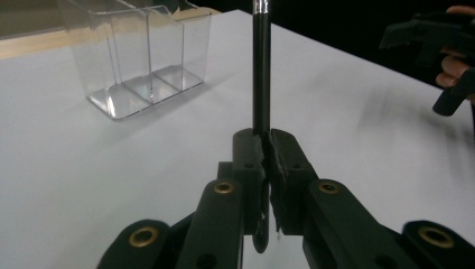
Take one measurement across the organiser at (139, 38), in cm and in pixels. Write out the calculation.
Actual size ≈ 12.9 cm
Opposite edges: (75, 59), (205, 59)
Size in the image = 205 − 75 = 130 px
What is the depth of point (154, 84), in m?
0.246
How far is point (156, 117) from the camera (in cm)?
24.9
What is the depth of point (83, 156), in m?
0.198
